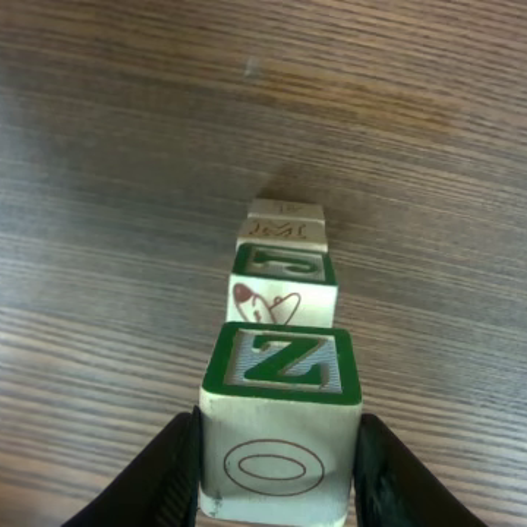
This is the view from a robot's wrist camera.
In the gripper's frame, the pale wooden cube at x=280, y=387 sits relative to its pointing line, up or down, at 1.2 centimetres up.
The pale wooden cube at x=280, y=387 has a depth from the camera of 9.0 centimetres.
